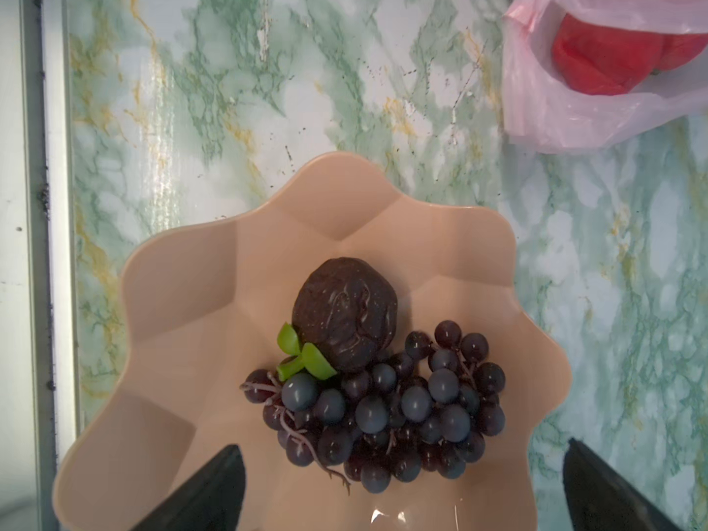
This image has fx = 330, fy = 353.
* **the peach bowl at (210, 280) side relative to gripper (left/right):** left
